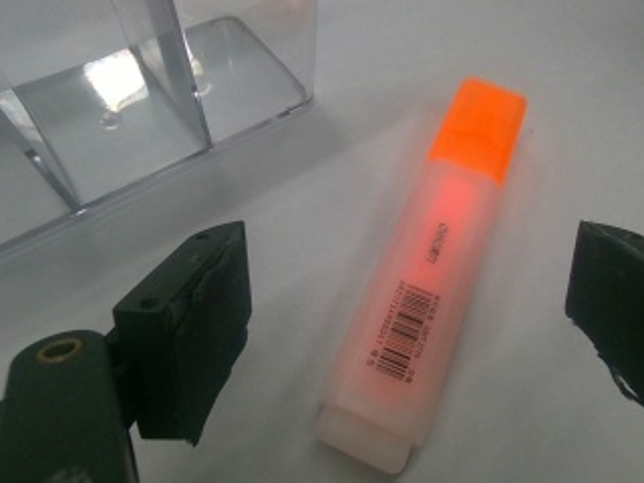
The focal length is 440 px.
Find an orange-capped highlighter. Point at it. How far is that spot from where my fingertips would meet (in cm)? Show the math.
Where the fingertips would meet: pixel (403, 249), depth: about 11.2 cm
Orange-capped highlighter: pixel (387, 377), depth: about 9.7 cm
Ahead = object depth - fingertip depth = 9.7 - 11.2 = -1.5 cm
Right of the fingertips: about -0.5 cm
Down from the fingertips: about 2.8 cm
Distance = sqrt(ahead^2 + right^2 + down^2) = sqrt((-1.5)^2 + (-0.5)^2 + 2.8^2) = 3.2 cm
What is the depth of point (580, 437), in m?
0.109
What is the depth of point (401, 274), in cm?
11.0
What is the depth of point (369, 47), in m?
0.174
